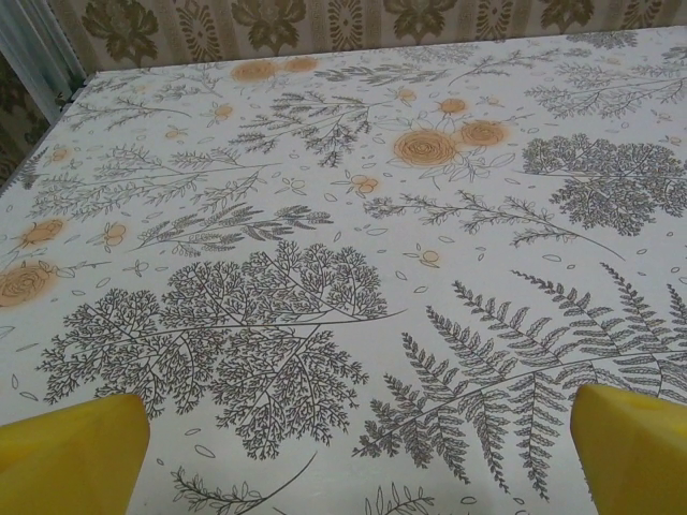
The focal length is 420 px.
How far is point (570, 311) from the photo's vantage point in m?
0.184

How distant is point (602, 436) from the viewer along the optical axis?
8.2 centimetres

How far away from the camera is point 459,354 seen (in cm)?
17.4

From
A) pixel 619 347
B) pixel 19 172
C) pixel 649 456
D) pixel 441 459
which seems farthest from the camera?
pixel 19 172

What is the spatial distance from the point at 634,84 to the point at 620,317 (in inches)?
8.70

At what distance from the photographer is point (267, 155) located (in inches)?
10.90

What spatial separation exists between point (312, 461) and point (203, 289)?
100 millimetres

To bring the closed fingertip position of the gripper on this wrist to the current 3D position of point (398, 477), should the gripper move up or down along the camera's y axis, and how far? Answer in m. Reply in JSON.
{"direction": "down", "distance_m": 0.042}

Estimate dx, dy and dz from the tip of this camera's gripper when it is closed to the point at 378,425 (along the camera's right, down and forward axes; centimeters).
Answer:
(1.0, 2.9, 6.4)

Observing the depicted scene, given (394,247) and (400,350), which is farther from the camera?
(394,247)

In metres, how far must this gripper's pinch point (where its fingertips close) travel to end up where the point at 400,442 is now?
0.070

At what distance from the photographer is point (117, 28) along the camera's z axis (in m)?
0.397

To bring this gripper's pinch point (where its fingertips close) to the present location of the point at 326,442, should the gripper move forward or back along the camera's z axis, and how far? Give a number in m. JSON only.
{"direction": "forward", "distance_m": 0.061}

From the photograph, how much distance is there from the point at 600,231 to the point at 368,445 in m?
0.160

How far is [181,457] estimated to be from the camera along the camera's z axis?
0.505 ft

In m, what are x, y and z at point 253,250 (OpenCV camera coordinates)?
(-0.049, -0.004, 0.221)

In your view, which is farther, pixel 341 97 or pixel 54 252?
pixel 341 97

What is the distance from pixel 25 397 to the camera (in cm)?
17.4

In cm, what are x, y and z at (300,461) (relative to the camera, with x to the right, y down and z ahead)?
(-1.7, 7.4, 15.1)

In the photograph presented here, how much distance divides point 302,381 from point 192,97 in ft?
0.881

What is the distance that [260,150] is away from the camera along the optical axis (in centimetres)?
28.0

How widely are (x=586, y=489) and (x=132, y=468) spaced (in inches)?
5.50

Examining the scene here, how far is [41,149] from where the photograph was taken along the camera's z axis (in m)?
0.301

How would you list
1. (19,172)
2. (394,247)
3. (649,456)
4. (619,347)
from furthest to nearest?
(19,172) → (394,247) → (619,347) → (649,456)

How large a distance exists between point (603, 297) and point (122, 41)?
46.1cm

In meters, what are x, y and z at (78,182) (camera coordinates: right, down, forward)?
(-0.175, -0.049, 0.270)

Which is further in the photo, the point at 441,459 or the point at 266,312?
the point at 266,312
